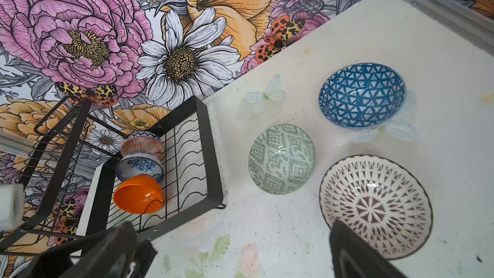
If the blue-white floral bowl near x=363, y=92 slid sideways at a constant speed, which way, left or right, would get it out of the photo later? left
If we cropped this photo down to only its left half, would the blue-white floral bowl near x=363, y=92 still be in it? no
